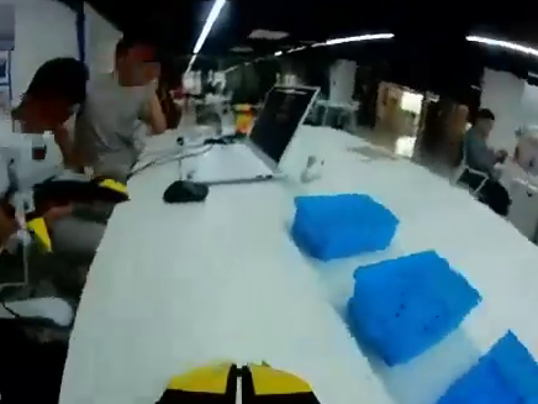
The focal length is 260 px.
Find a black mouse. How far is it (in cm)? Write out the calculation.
Location: (184, 192)
Opposite edges: (164, 192), (207, 192)
Size in pixels = 207 - 164 = 43 px
Physical size ~ 9.4 cm
Depth = focal length * physical size / size in pixels = 260 * 9.4 / 43 = 56.8 cm
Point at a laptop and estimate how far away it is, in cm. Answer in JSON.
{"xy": [247, 161], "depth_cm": 76.1}
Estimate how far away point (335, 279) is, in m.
0.346
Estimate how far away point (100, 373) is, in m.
0.219
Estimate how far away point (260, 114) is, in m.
0.853
